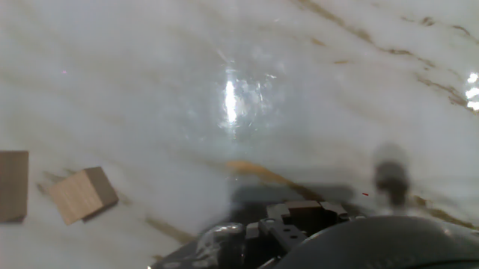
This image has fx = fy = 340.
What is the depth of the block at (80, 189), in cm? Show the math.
Real span ≈ 3.1 cm
Opposite edges: (73, 175), (93, 214)
Apparent span = √((93 - 73)² + (214 - 175)²) = 44 px
Depth = focal length · real span / apparent span = 340 · 3.1 / 44 = 24.0 cm
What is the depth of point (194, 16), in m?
0.270
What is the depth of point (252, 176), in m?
0.267
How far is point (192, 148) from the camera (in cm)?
26.7
